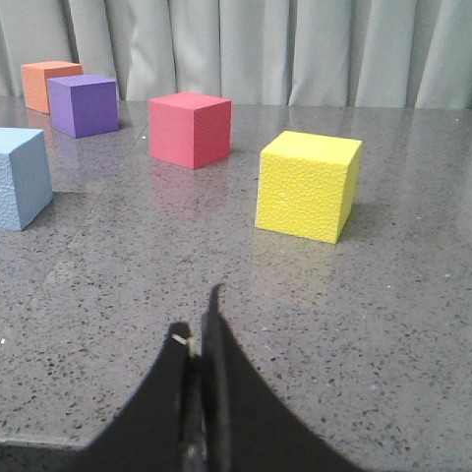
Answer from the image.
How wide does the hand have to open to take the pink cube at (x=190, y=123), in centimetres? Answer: about 8.2 cm
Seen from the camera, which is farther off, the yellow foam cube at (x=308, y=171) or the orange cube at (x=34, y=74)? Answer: the orange cube
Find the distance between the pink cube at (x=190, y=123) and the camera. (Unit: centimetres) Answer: about 46.2 cm
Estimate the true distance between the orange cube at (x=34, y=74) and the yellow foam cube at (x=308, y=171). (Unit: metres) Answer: about 0.469 m
